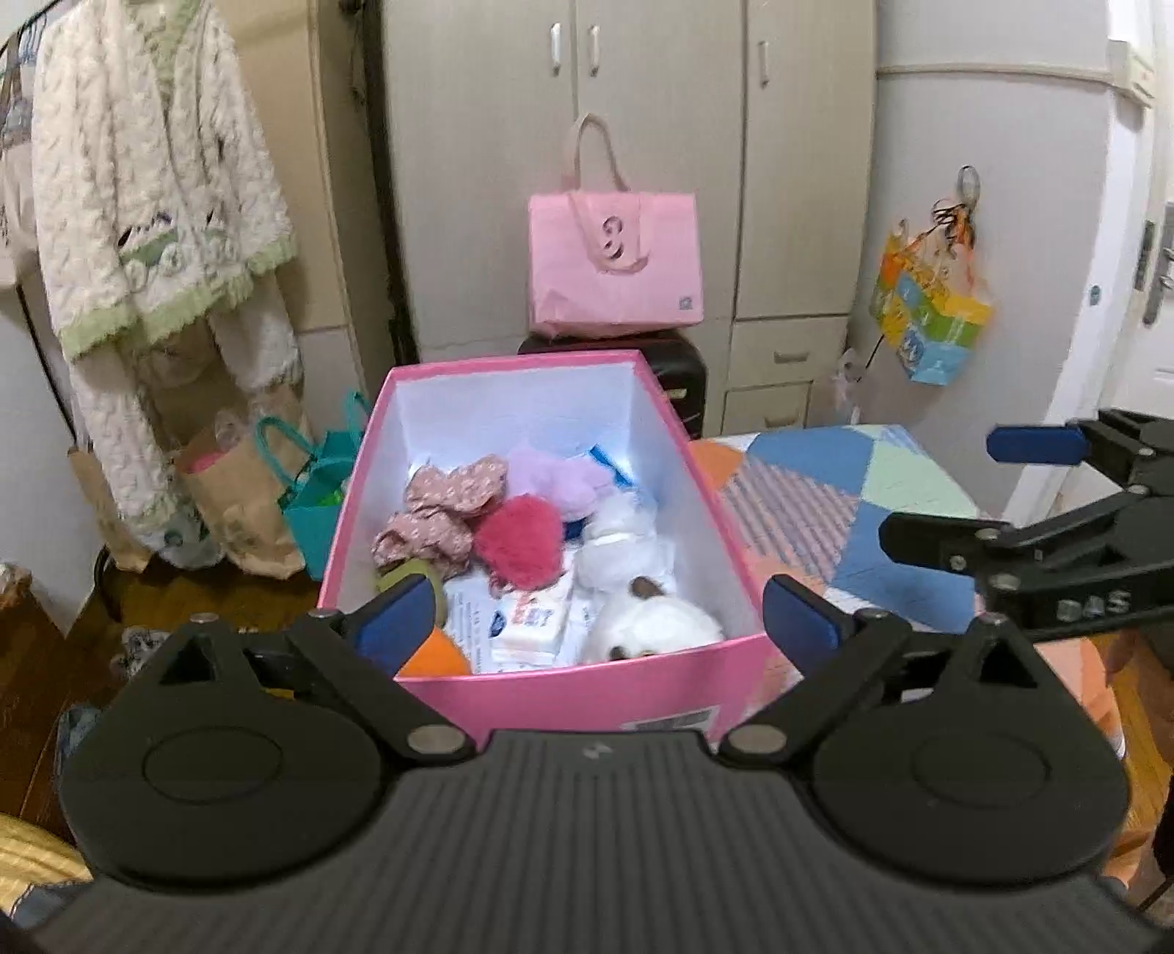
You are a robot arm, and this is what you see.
Q1. Teleop here, how wide is the red fluffy pompom so I can set the jaws? Answer in centimeters.
A1. 5.7 centimeters.

Q2. Find the depth of the red fluffy pompom. Answer in centimeters.
A2. 33.9 centimeters.

Q3. From the camera, how far is the pink cardboard box? Answer in centimeters.
A3. 44.5 centimeters.

